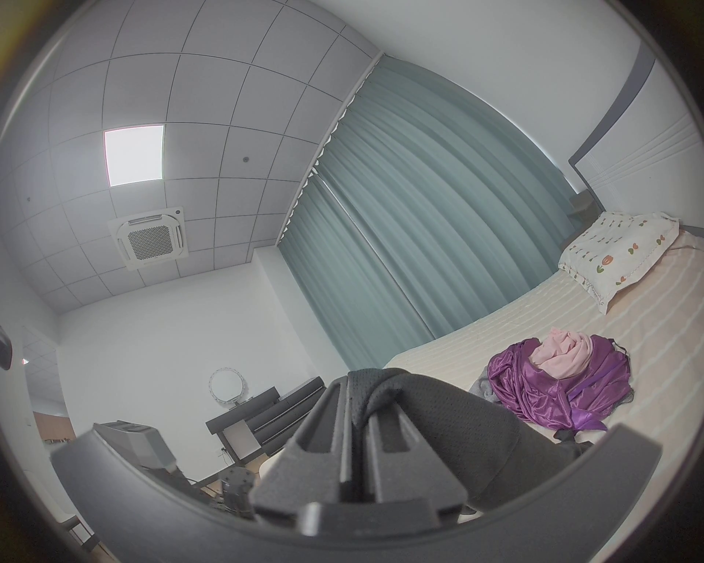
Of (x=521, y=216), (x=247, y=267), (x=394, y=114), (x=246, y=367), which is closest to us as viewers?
(x=521, y=216)

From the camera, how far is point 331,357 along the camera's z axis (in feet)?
9.35

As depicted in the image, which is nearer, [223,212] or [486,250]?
[486,250]

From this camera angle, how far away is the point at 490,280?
4.350 feet

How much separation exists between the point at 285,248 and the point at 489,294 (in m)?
3.07

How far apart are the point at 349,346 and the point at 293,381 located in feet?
3.40

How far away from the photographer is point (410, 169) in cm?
152.6

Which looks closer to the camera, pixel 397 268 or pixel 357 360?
pixel 397 268

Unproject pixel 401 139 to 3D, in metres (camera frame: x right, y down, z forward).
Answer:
(0.464, -1.323, 1.483)

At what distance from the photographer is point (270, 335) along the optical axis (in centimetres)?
283.8

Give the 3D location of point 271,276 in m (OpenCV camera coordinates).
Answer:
(-1.332, -0.094, 3.042)

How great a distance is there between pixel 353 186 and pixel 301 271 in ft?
5.40

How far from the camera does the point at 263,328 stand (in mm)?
2843

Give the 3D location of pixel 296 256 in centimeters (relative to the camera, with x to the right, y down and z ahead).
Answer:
(-91.0, -41.5, 306.7)

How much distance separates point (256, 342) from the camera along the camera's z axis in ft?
8.78

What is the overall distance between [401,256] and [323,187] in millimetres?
1378

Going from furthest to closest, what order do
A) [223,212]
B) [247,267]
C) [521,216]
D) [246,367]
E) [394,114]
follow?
[247,267]
[246,367]
[223,212]
[394,114]
[521,216]

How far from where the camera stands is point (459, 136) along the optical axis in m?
1.17

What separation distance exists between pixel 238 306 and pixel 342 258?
75.94 inches

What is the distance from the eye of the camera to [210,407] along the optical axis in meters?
1.87

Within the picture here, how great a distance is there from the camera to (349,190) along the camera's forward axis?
2029mm

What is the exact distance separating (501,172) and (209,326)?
3836 mm
